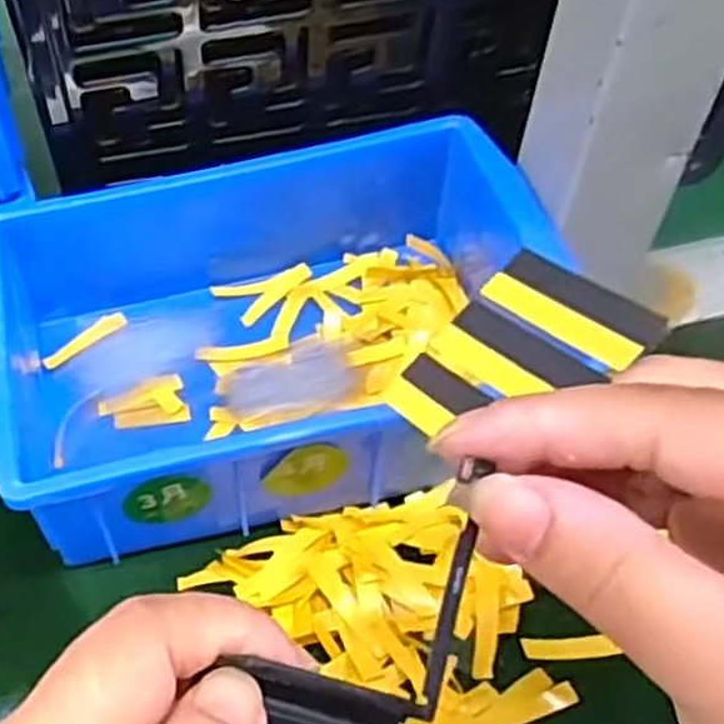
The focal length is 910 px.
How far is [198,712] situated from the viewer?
15.7 cm

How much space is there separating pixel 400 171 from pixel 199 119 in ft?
0.285

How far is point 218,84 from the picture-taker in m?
0.339

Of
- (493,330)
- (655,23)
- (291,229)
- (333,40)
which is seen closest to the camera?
(493,330)

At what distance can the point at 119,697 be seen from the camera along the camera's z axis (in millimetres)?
148

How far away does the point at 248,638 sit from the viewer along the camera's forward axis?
0.168 meters

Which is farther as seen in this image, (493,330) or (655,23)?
(655,23)

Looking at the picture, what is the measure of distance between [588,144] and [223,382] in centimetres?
15.1

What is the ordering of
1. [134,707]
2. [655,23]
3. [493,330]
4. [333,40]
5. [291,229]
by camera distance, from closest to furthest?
[134,707] < [493,330] < [655,23] < [333,40] < [291,229]

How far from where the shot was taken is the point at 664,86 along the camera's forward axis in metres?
0.304

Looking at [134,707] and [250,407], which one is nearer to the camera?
[134,707]

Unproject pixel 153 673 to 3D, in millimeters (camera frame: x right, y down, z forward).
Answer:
(-37, 55, 152)

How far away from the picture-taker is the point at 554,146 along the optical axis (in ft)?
1.087

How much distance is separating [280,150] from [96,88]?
0.263 ft

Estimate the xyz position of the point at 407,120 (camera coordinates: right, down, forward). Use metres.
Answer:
(0.014, -0.094, 0.374)

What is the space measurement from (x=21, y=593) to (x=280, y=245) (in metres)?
0.179

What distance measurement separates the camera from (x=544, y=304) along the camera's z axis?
213mm

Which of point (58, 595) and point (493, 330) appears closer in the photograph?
point (493, 330)

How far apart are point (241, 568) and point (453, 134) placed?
184 millimetres

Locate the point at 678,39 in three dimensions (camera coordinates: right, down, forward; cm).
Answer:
(8.7, -9.2, 29.1)

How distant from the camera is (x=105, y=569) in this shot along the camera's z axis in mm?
307

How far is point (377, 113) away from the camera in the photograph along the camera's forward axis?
0.372m

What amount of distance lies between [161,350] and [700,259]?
23.5 centimetres
